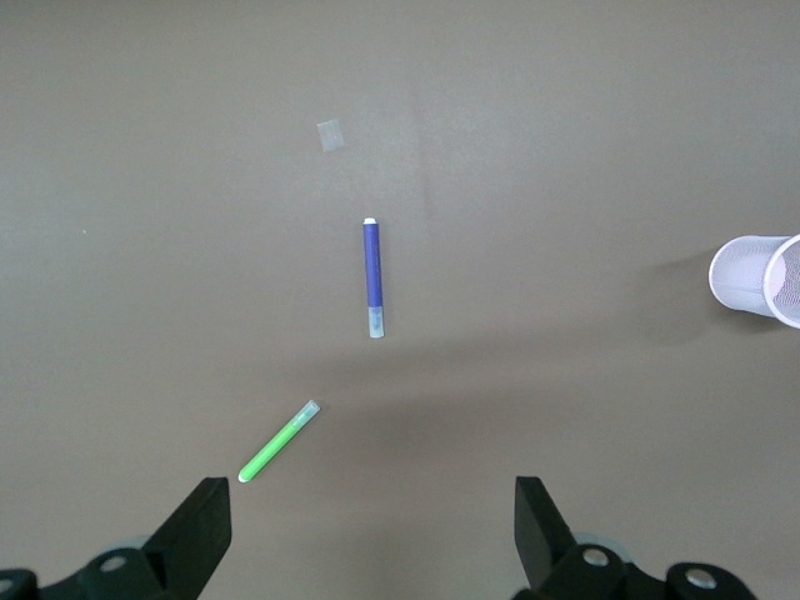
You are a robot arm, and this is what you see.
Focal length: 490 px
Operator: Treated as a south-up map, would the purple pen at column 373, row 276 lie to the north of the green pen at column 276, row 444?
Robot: no
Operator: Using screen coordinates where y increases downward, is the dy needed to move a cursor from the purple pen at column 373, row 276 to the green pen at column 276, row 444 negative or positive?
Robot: positive
